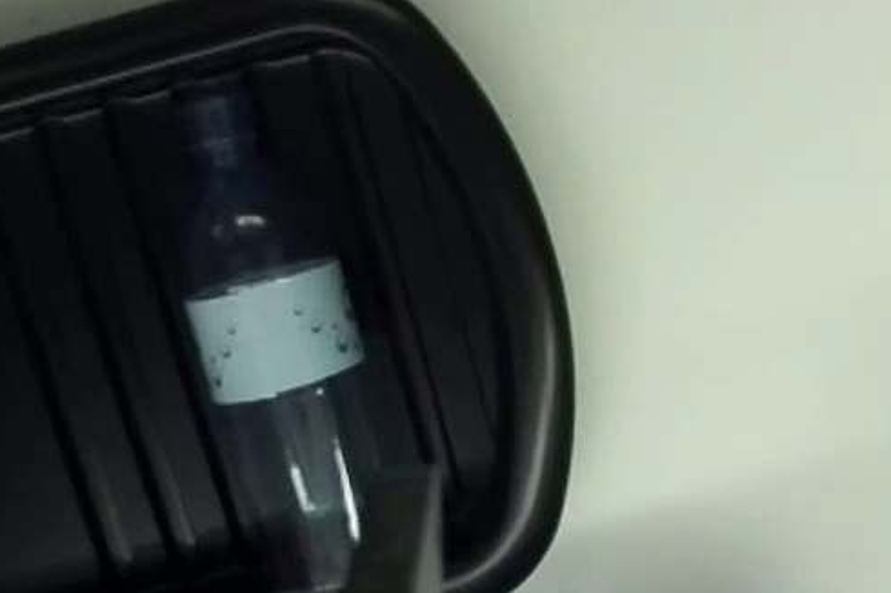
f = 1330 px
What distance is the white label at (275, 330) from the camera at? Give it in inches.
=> 11.7 inches
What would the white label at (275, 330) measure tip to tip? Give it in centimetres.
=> 3.5 centimetres
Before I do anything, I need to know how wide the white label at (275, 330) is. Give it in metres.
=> 0.025 metres
